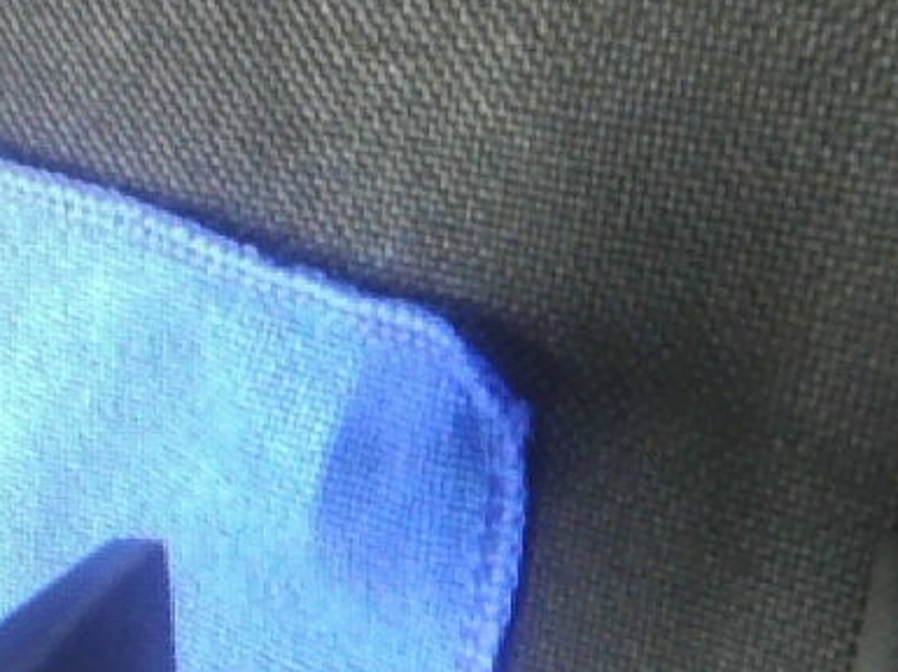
<question>Is the towel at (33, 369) on the left or right of the gripper as seen in the photo?</question>
<answer>left</answer>
<question>Forward distance along the tool axis, fingertips to the towel (centimetres)? A rough figure will do. Leave out the unit.</question>
<answer>5</answer>
<question>Estimate the vertical offset, in the gripper's frame, from the end-effector axis to the towel. (Unit: centimetres) A rough figure will do. Leave out the unit. Positive means down.</question>
<answer>-1</answer>
